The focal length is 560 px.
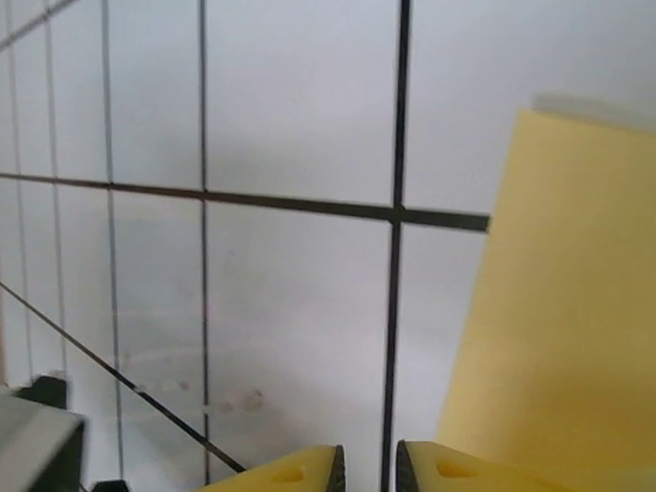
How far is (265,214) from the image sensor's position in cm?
18.2

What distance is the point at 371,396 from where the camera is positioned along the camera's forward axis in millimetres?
148

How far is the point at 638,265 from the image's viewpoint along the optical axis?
9.3 cm

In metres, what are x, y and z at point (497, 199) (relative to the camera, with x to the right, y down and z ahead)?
(0.035, -0.010, 0.115)

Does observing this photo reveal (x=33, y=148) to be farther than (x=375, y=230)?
Yes

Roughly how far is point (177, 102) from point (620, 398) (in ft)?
0.627

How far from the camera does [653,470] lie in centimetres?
9.2

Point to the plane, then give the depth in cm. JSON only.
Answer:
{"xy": [628, 317], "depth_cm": 9.5}

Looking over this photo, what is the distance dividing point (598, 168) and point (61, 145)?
1.099ft

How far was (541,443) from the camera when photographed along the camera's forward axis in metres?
0.109

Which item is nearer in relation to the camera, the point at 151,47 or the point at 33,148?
the point at 151,47

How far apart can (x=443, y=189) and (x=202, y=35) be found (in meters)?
0.125

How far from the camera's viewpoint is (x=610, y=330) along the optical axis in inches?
3.84

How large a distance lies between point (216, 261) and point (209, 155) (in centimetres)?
3.9

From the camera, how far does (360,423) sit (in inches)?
6.00

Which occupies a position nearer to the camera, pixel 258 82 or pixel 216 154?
pixel 258 82

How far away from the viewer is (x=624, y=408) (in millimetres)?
96

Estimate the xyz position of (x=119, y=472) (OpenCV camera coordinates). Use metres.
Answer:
(-0.117, 0.128, 0.314)
